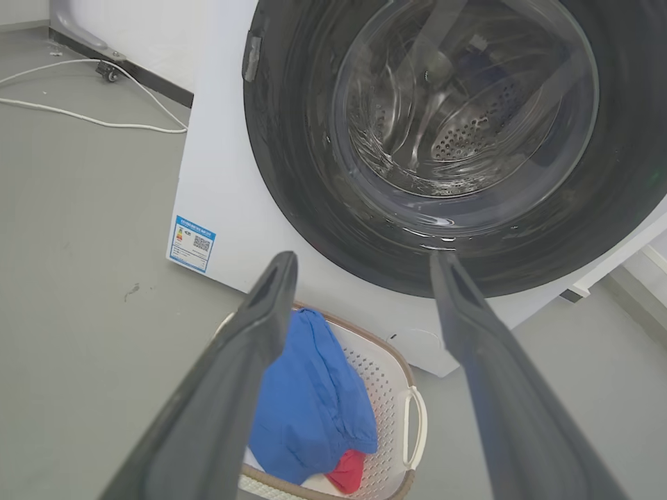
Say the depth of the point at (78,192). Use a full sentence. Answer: The range from the camera to the point at (78,192) is 28.9in.
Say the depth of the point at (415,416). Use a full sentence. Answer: The range from the camera to the point at (415,416) is 21.7in.
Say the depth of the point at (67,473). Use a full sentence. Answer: The range from the camera to the point at (67,473) is 17.3in.
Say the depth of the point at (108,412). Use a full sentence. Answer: The range from the camera to the point at (108,412) is 19.7in.
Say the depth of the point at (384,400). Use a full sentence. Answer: The range from the camera to the point at (384,400) is 22.3in.
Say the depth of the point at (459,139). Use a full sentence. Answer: The range from the camera to the point at (459,139) is 17.3in.
